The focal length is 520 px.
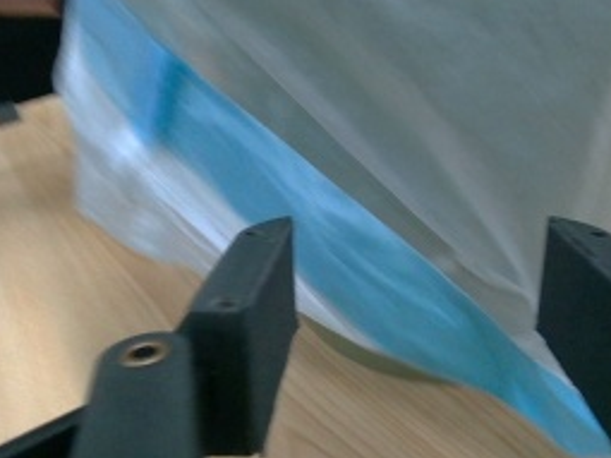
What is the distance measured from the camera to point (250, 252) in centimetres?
9.0

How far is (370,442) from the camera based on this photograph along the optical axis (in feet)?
0.619

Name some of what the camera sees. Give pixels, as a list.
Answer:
- blue hem (430,300)

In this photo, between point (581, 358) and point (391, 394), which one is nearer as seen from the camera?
point (581, 358)

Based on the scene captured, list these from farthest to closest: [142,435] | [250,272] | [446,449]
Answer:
1. [446,449]
2. [250,272]
3. [142,435]

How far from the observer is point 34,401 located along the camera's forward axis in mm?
230

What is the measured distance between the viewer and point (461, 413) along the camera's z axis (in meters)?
0.192

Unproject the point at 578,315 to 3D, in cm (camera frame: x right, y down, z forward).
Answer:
(4.7, 1.5, 8.4)

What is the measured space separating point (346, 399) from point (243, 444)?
0.138 m

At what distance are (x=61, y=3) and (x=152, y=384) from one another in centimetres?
30.8

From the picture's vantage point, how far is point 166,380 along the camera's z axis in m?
0.063

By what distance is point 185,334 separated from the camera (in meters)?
0.073

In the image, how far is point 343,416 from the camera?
0.654ft

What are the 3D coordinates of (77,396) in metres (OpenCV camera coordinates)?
(-0.093, 0.069, 0.228)

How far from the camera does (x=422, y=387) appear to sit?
0.670 ft

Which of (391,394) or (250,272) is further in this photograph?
(391,394)

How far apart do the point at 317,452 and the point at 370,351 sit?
0.049m
